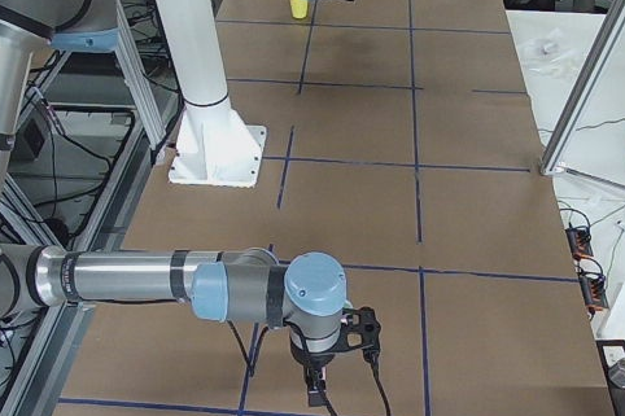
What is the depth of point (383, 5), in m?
2.06
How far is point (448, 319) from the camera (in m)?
1.16
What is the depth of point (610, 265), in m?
1.37
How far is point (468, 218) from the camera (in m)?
1.35
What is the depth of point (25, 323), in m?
1.98
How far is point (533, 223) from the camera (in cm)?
133.5
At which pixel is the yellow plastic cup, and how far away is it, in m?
(298, 5), 1.913 m
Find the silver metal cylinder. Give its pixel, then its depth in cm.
(620, 373), 108.2 cm
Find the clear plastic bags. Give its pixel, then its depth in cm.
(547, 57), 195.4 cm
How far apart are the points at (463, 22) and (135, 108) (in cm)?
140.3
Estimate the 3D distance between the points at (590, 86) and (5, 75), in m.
1.22
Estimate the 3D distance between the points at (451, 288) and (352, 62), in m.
1.04
